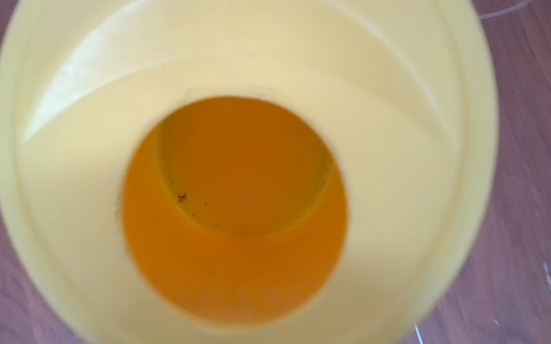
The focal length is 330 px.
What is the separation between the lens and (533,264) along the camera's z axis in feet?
0.65

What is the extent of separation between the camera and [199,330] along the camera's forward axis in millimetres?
69

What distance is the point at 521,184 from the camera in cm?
19.7

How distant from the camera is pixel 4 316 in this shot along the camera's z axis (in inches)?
6.95

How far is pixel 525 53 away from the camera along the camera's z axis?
0.647 ft

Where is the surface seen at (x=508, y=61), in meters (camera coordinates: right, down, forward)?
(0.125, -0.057, 0.196)

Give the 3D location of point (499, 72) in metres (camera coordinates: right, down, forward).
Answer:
(0.120, -0.052, 0.196)

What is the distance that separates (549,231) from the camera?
19.8cm

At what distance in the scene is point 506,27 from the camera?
197 mm

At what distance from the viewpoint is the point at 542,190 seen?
19.8 cm

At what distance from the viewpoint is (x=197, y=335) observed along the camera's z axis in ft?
0.22

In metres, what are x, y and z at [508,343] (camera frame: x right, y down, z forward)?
(0.117, 0.081, 0.196)

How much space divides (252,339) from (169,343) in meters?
0.02
